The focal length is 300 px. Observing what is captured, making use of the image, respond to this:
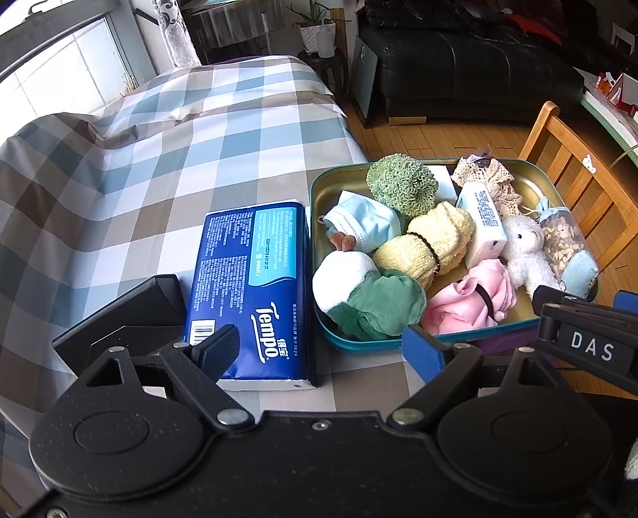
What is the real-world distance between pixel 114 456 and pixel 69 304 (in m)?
0.40

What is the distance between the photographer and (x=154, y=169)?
0.42 metres

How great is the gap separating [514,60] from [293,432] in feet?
4.20

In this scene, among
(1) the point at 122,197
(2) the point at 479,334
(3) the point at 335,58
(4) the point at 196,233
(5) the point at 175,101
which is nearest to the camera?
(2) the point at 479,334

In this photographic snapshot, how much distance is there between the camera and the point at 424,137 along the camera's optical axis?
1.01m

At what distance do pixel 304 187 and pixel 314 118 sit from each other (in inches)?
6.47

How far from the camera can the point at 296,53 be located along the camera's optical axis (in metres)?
1.00

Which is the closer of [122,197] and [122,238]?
[122,238]

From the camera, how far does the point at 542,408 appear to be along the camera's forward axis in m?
0.05

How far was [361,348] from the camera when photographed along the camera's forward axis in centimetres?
21.7

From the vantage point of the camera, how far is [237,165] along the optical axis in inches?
15.52

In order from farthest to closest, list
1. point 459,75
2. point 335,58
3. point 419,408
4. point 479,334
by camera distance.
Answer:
point 335,58 → point 459,75 → point 479,334 → point 419,408

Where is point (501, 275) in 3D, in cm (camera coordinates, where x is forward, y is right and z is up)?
(22.3, 15.4, -1.3)

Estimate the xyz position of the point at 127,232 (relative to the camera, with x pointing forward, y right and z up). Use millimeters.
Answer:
(358, -279, 40)

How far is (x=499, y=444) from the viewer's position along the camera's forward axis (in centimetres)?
4.4

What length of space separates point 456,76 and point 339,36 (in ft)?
1.66

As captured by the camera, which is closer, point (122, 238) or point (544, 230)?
point (544, 230)

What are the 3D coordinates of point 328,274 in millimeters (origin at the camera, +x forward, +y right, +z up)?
(219, 5, -10)

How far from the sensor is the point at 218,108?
49.0 centimetres

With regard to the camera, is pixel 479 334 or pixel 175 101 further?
pixel 175 101

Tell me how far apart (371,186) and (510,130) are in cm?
118.3

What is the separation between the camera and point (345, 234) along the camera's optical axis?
0.24 metres

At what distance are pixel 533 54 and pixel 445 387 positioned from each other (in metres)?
1.40
